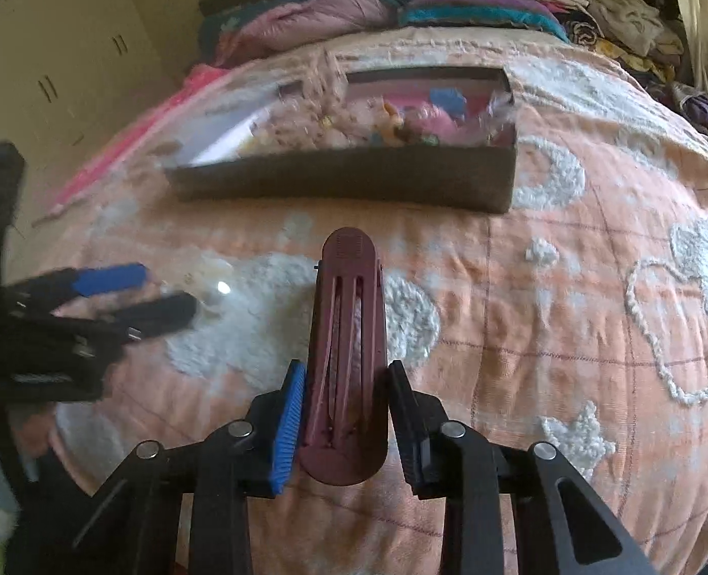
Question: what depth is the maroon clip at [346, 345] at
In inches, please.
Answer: 4.5

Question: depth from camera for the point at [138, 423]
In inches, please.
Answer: 5.5

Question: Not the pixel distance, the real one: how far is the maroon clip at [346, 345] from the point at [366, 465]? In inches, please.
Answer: 1.8

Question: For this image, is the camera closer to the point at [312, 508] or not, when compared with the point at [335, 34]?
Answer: yes

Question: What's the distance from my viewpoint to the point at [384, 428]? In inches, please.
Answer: 4.0

